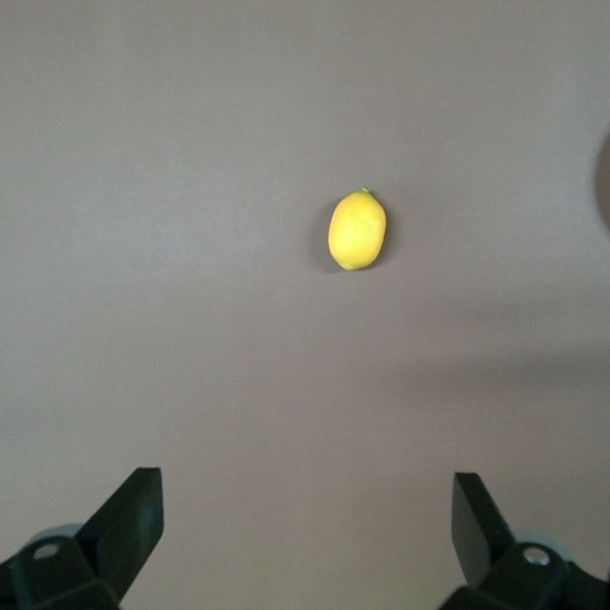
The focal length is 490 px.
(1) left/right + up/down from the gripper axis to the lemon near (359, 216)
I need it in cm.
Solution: Right 3.0cm; up 13.0cm
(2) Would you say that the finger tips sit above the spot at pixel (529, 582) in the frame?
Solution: Yes
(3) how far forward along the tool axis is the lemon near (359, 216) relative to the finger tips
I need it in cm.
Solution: 37.2cm
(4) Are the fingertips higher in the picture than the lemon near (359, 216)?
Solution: No
